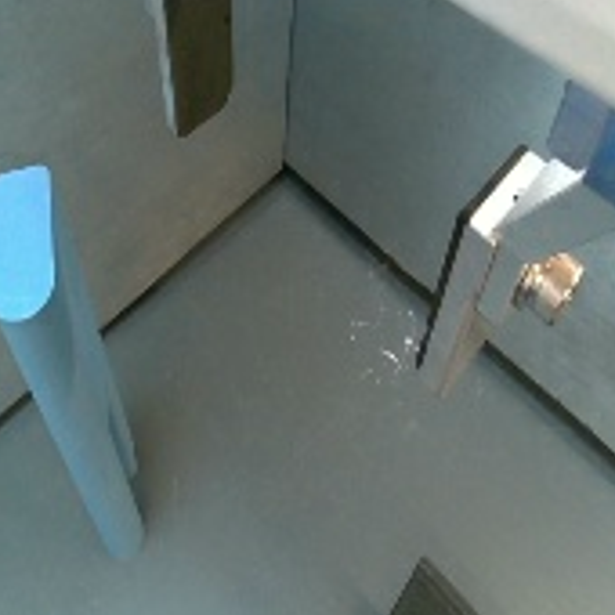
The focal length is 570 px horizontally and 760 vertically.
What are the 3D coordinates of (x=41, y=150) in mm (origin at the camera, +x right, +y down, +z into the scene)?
(-153, -68, 318)

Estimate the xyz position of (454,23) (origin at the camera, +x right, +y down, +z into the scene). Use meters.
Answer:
(0.086, -0.126, 0.344)

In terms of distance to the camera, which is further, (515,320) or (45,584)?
(515,320)

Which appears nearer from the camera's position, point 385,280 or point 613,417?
point 613,417

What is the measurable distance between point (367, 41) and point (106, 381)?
0.240 meters

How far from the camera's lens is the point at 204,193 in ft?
1.235

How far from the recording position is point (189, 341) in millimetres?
346

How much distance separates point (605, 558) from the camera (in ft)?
0.964

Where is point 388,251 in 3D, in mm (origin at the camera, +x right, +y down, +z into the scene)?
(53, -27, 377)

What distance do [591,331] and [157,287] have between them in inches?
10.15

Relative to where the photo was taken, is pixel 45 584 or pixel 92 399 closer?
pixel 92 399

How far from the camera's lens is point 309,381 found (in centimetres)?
33.6

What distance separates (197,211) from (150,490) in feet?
0.470

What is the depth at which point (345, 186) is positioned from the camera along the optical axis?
393 millimetres

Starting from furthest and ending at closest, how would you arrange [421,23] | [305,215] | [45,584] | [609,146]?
[305,215] → [421,23] → [45,584] → [609,146]

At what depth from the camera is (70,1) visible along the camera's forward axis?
1.070ft

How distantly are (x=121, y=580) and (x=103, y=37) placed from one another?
23.5cm

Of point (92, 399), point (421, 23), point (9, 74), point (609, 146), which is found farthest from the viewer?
point (421, 23)

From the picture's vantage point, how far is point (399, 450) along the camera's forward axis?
0.317 meters

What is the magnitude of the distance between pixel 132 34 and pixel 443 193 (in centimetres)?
20.6

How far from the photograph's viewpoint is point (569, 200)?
95mm

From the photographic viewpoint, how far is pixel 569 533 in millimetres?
300

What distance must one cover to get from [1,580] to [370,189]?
277mm
